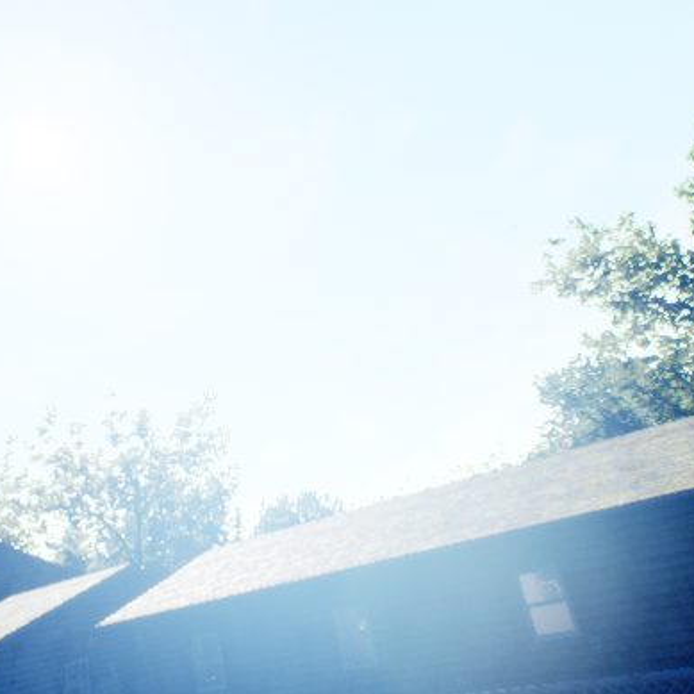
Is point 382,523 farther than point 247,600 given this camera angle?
Yes

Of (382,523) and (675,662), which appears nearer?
(675,662)

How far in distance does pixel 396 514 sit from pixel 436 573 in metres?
3.64

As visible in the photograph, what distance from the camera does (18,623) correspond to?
17074 mm

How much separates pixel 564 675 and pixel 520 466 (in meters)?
7.13

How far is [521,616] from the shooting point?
44.5 feet

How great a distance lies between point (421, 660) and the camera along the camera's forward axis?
46.3ft

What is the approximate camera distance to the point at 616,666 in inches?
495

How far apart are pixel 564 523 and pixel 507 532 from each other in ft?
5.50

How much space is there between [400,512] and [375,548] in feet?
10.8

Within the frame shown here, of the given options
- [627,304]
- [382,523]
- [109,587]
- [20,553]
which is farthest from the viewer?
[627,304]

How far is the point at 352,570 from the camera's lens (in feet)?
46.8

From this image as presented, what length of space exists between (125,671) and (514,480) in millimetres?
16127

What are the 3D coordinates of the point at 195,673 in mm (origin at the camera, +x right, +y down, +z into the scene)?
(-4715, 10184, 16450)

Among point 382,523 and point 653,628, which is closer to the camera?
point 653,628

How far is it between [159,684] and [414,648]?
28.5 ft

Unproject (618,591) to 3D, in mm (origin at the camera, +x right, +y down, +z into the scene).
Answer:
(5992, 5552, 13007)

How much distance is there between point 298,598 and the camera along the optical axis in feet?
52.0

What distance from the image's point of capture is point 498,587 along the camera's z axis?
1395 cm

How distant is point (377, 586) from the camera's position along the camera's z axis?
1510cm

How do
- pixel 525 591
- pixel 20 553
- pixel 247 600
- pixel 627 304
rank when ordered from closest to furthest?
1. pixel 247 600
2. pixel 525 591
3. pixel 20 553
4. pixel 627 304

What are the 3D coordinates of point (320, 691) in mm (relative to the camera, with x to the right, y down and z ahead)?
(-758, 9498, 14843)

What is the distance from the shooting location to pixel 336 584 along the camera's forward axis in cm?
1554
